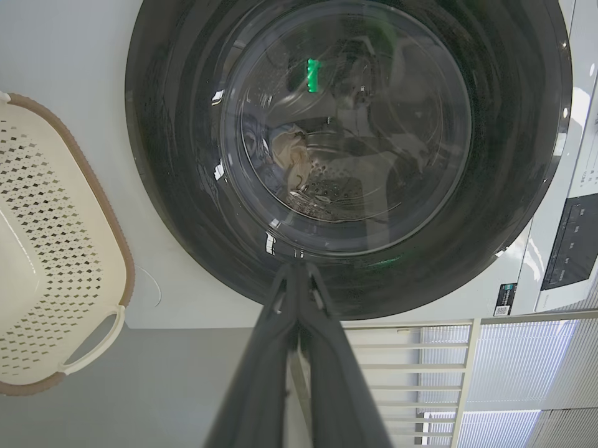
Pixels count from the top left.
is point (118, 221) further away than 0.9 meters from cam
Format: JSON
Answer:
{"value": false}
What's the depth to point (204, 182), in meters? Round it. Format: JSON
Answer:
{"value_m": 0.36}
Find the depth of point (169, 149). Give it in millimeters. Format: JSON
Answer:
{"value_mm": 339}
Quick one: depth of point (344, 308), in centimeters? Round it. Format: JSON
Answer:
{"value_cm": 41}
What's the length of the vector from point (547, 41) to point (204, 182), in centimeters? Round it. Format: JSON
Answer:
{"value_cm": 37}
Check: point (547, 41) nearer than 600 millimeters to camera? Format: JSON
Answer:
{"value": true}
